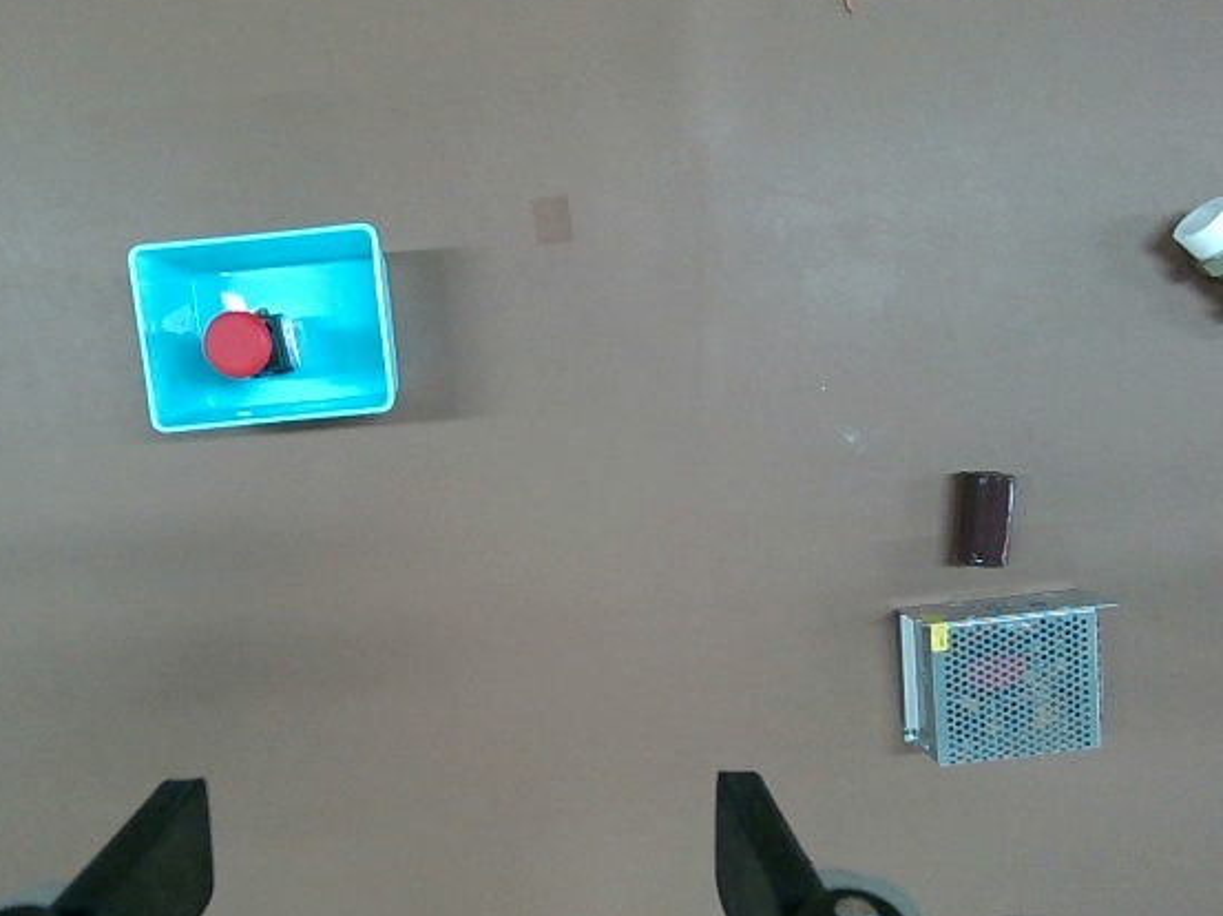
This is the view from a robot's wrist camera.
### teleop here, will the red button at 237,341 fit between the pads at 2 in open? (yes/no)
Yes

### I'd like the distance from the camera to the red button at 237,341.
486 mm

